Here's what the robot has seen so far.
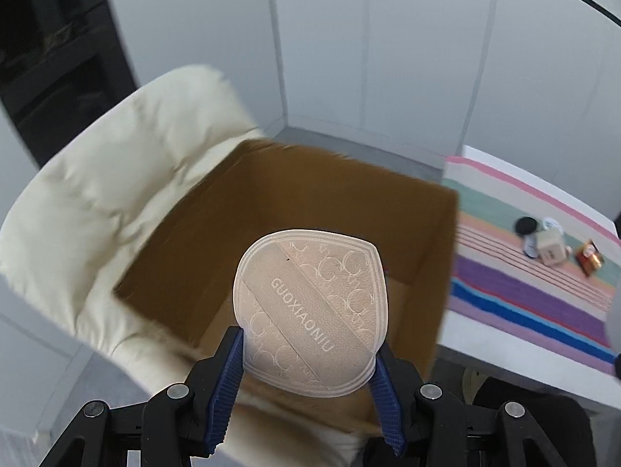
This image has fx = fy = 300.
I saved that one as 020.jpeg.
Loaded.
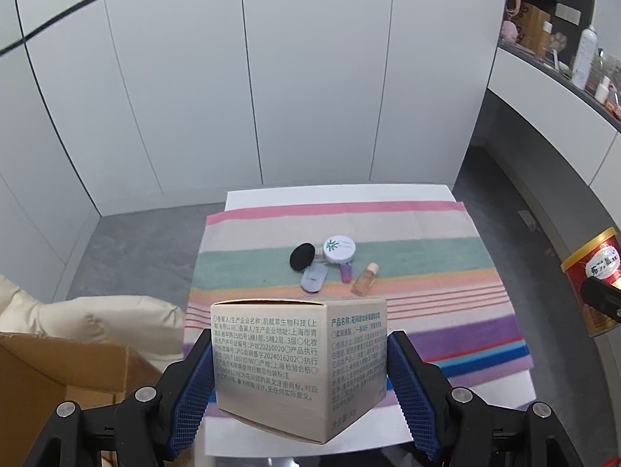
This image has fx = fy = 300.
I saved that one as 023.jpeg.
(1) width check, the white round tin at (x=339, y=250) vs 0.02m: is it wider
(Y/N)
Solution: Y.
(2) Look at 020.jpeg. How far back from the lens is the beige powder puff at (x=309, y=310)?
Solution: 0.108m.
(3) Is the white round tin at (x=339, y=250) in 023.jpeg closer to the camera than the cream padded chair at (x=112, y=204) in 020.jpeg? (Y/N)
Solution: N.
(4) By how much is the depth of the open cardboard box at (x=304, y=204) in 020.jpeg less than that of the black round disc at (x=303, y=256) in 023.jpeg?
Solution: 0.073m.
